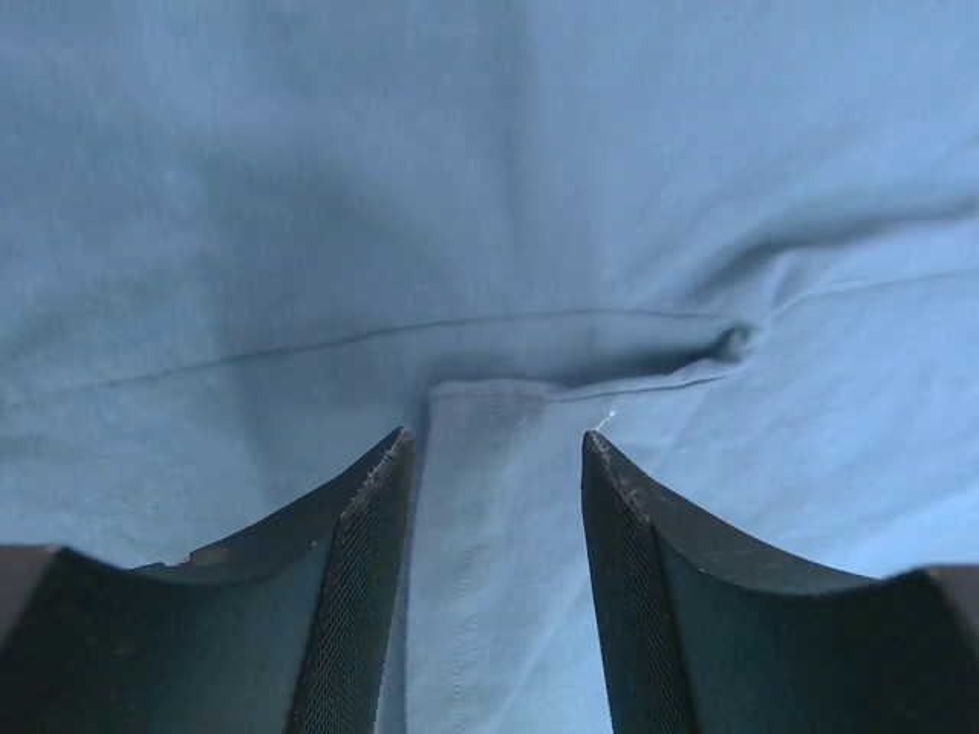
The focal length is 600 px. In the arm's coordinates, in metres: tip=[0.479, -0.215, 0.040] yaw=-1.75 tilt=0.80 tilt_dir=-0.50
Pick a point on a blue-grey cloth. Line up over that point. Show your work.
Blue-grey cloth: pixel (303, 228)
Spot straight below the gripper: (468, 432)
Gap right in the image: about -0.045 m
Gap up in the image: about 0.055 m
Image right, in the arm's axes = (cos(yaw), sin(yaw)) = (cos(-1.75), sin(-1.75)) = (-0.178, -0.984)
Image up, in the arm's axes = (-sin(yaw), cos(yaw)) = (0.984, -0.178)
Move = gap right * image right + gap up * image up = -0.045 * (-0.178, -0.984) + 0.055 * (0.984, -0.178) = (0.062, 0.034) m
Target = tip + move = (0.479, -0.215) + (0.062, 0.034) = (0.541, -0.181) m
Distance to move = sqrt(0.062^2 + 0.034^2) = 0.071 m
Lined up already (within 0.02 m)? 0.071 >= 0.02, so no
